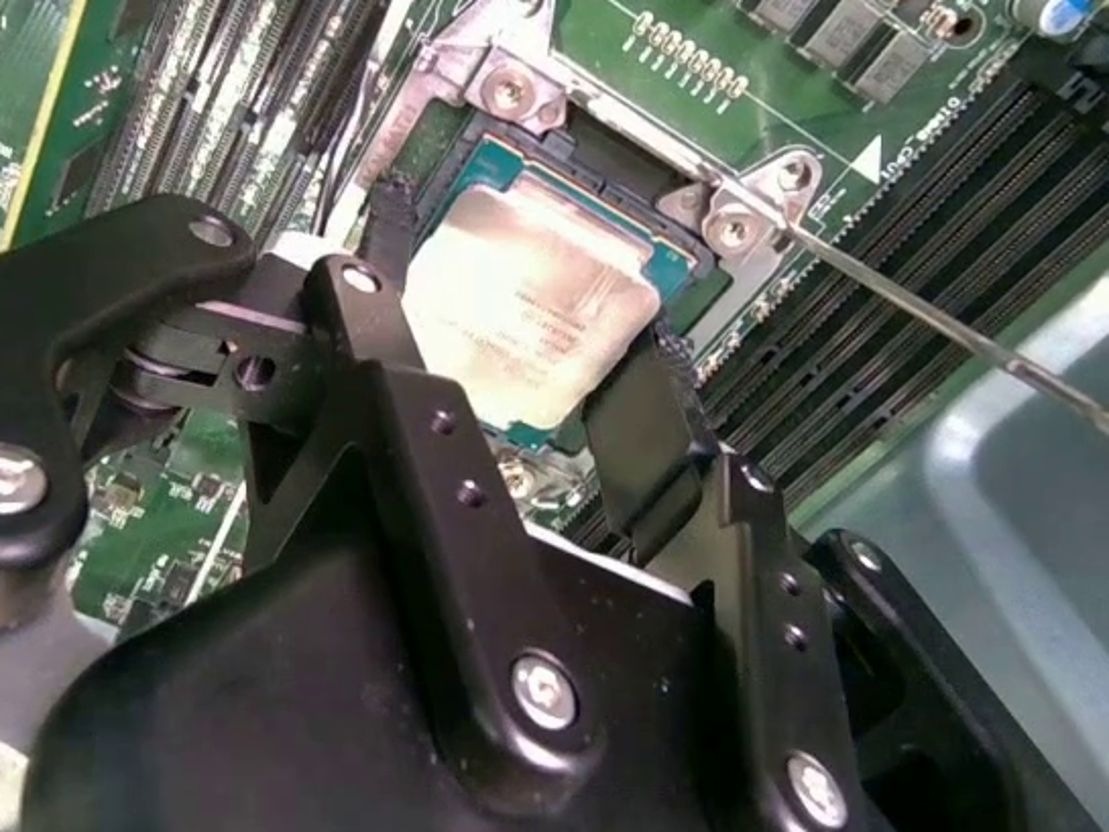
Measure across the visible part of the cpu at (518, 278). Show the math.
Physical size ≈ 4.4 cm
Edge pixels: (441, 213), (617, 362)
Apparent size = sqrt((617 - 441)^2 + (362 - 213)^2) = 231 px
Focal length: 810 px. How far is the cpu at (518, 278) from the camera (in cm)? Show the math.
Distance from the camera = focal length * physical size / apparent size = 810 * 4.4 / 231 = 15.4 cm
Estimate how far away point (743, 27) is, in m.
0.127
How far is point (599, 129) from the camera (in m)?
0.136
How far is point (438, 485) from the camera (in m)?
0.075
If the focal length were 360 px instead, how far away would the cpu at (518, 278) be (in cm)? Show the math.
Distance from the camera = focal length * physical size / apparent size = 360 * 4.4 / 231 = 6.9 cm
